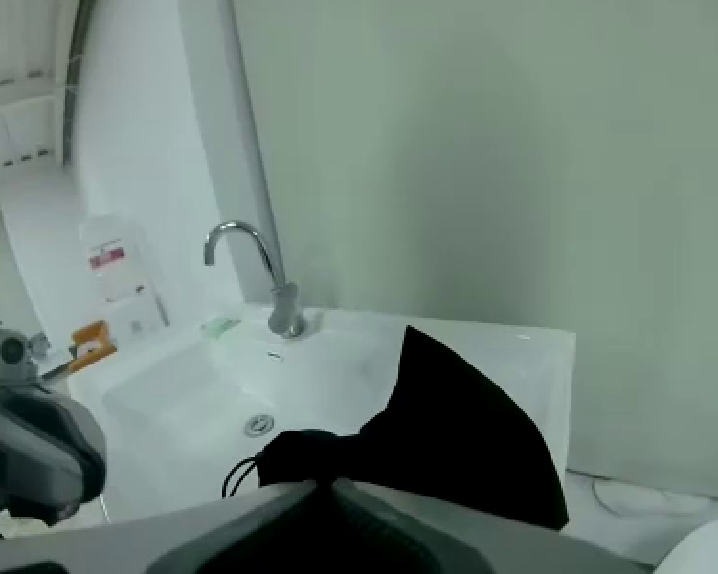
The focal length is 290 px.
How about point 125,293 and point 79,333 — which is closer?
point 125,293

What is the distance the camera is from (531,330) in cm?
37.8

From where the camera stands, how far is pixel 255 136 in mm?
754

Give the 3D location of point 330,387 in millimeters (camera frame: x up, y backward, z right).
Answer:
(-172, -472, -48)

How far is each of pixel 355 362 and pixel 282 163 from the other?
562 mm

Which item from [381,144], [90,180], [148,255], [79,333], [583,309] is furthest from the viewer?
[79,333]

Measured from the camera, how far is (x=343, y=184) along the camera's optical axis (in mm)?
643

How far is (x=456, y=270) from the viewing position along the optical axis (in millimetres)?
554

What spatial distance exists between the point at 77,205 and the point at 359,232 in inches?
151.71

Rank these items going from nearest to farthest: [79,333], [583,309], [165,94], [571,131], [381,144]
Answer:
1. [571,131]
2. [583,309]
3. [381,144]
4. [165,94]
5. [79,333]

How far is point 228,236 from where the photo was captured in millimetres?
713

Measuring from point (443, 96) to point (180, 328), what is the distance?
88.1 cm

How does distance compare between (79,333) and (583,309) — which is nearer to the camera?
(583,309)

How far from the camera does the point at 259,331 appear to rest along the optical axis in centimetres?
64.1

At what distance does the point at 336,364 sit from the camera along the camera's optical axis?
0.471 m

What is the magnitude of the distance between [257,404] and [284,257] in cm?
43.9

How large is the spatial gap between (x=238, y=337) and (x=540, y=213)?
2.217 ft

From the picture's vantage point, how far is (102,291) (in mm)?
1151

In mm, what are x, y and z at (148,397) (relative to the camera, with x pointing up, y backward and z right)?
(-249, -550, -502)

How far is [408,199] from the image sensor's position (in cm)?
56.7

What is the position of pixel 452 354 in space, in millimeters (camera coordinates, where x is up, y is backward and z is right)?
(-50, -211, 72)

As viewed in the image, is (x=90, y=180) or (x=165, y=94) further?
(x=90, y=180)

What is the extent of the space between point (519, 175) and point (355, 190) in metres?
0.328
